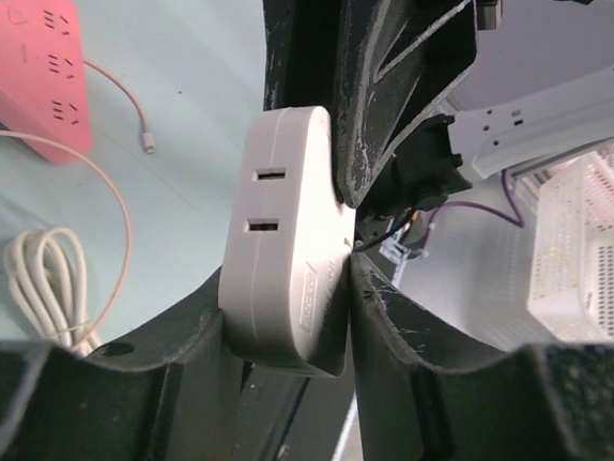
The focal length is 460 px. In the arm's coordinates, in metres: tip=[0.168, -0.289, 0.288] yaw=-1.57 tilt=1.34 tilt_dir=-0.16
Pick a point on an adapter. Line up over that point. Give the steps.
Adapter: pixel (284, 300)
Where the gripper would land: (101, 351)
Gap right in the image ≈ -0.029 m, ignoring height (the point only appears right of the landing spot because of the viewpoint)
Gap up in the image ≈ -0.022 m, ignoring height (the point only appears above the landing spot because of the viewpoint)
Image right, in the arm's axes = (cos(yaw), sin(yaw)) = (cos(-1.57), sin(-1.57)) = (0.001, -1.000)
Image up, in the arm's axes = (-sin(yaw), cos(yaw)) = (1.000, 0.001)
Move = gap right · image right + gap up · image up = -0.029 · (0.001, -1.000) + (-0.022) · (1.000, 0.001) = (-0.022, 0.029) m
New position = tip + move = (0.168, -0.289) + (-0.022, 0.029) = (0.146, -0.260) m
Distance to move = √((-0.022)² + 0.029²) = 0.036 m
Lined up to begin with (within 0.02 m)? 0.036 ≥ 0.02, so no
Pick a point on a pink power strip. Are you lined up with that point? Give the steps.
Pink power strip: pixel (0, 44)
Where the gripper would land: (101, 351)
Gap right in the image ≈ -0.120 m
Gap up in the image ≈ 0.204 m
Image right, in the arm's axes = (cos(yaw), sin(yaw)) = (cos(-1.57), sin(-1.57)) = (0.001, -1.000)
Image up, in the arm's axes = (-sin(yaw), cos(yaw)) = (1.000, 0.001)
Move = gap right · image right + gap up · image up = -0.120 · (0.001, -1.000) + 0.204 · (1.000, 0.001) = (0.204, 0.120) m
New position = tip + move = (0.168, -0.289) + (0.204, 0.120) = (0.372, -0.169) m
Distance to move = √(0.204² + 0.120²) = 0.237 m
Lined up (within 0.02 m)? 0.237 ≥ 0.02, so no
